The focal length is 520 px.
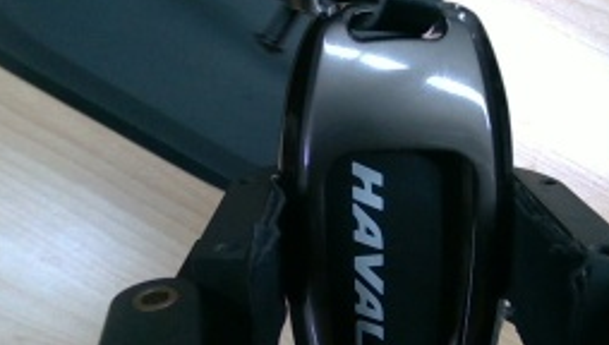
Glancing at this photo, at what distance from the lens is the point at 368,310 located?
0.302 feet

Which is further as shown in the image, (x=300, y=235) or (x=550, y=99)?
(x=550, y=99)

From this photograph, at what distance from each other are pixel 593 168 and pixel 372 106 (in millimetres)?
271

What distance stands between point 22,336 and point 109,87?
0.568 feet

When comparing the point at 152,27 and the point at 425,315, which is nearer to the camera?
the point at 425,315

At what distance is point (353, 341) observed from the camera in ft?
0.31

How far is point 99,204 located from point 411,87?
292 mm

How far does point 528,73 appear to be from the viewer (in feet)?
0.99

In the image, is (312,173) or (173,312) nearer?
(173,312)

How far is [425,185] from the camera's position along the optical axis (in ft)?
0.29

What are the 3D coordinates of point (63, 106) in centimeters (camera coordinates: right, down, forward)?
(-14.7, -4.0, 33.2)

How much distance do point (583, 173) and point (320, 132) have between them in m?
0.27

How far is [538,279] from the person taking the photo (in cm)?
8.0

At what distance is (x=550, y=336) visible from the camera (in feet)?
0.25

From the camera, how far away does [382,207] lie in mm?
89

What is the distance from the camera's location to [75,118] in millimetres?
332

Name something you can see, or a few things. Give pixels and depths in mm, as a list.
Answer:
- car key fob [394, 250]: 90 mm

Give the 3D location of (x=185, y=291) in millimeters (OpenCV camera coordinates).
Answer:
(-16, 16, 72)
